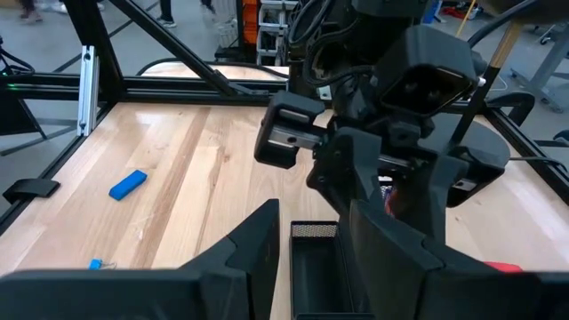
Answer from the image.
Measured left/right from the fingertips, the small blue block seen at (135,179) sits 217 mm to the left.
The along-axis distance from the fingertips to the small blue block seen at (135,179) works out to 263 mm.
